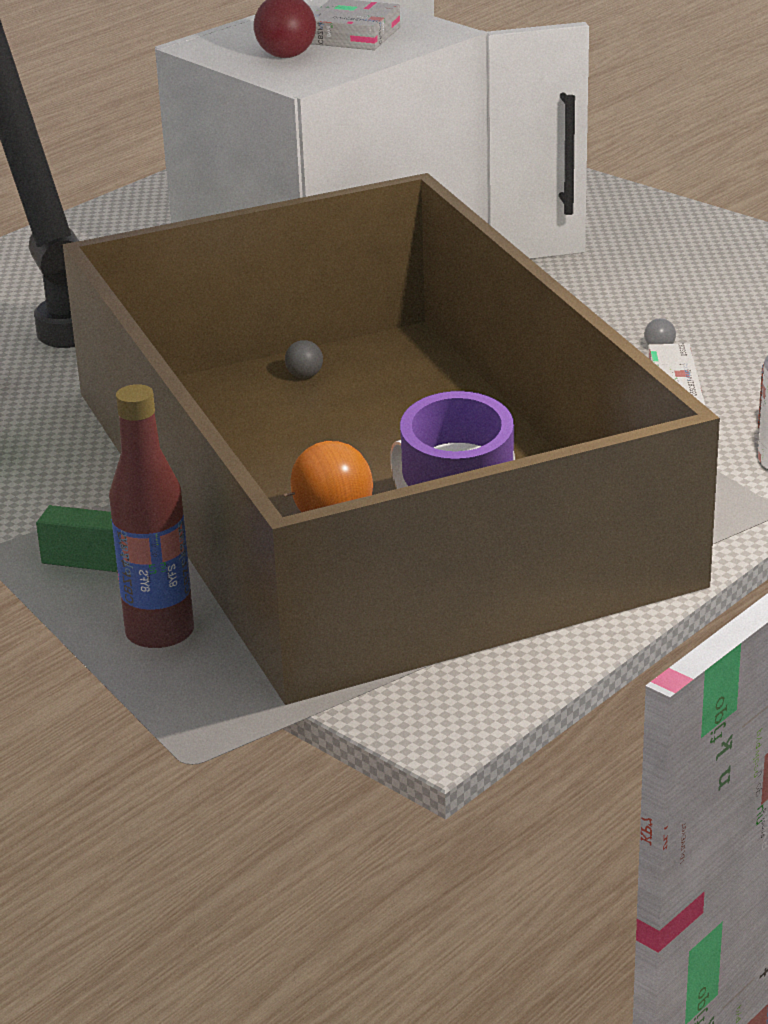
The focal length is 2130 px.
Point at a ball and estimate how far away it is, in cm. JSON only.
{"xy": [660, 332], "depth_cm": 223.7}
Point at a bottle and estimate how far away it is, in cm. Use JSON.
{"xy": [149, 530], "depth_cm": 175.6}
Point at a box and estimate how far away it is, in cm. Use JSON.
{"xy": [355, 23], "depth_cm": 227.9}
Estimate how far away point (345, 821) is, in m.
2.849
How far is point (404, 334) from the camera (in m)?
2.303
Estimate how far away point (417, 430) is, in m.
1.819
